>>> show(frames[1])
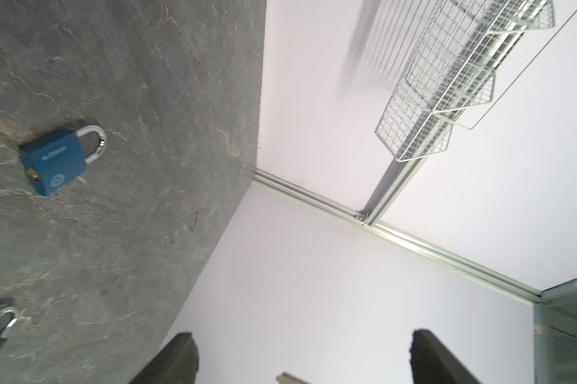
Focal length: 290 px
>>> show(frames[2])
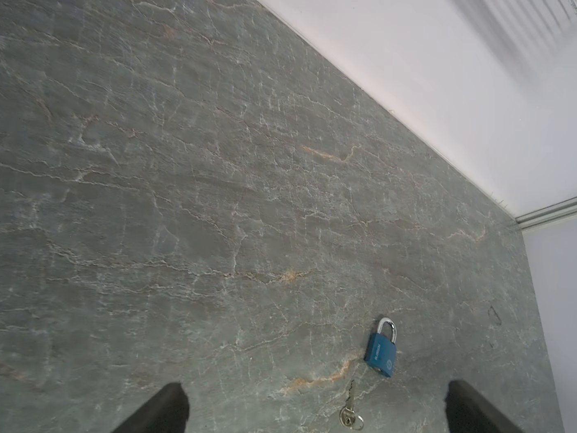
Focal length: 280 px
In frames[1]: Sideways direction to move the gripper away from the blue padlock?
right
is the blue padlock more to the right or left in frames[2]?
right
